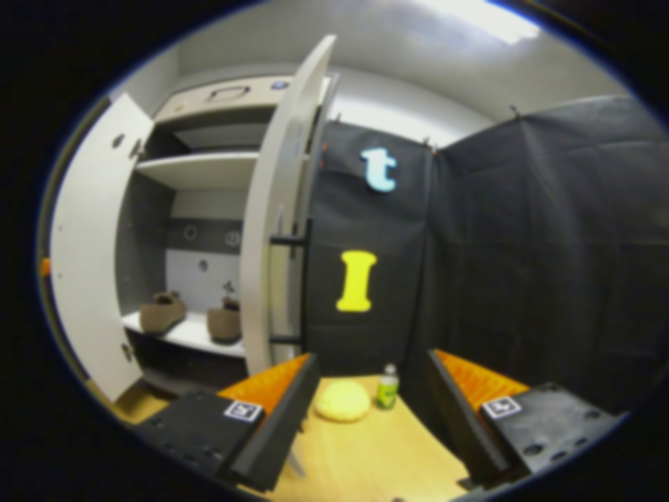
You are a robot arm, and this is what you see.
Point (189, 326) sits 44.7 cm from the camera.
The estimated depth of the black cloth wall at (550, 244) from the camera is 42.4 cm.
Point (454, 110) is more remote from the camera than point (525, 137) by 84.1 cm.
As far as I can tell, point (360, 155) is 106.9 cm from the camera.
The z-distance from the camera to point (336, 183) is 105.4 cm.
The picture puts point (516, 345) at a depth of 47.5 cm.
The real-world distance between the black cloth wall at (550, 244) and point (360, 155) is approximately 99.0 cm.
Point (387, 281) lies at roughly 109.2 cm from the camera.
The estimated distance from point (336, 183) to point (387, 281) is 61.5 cm.
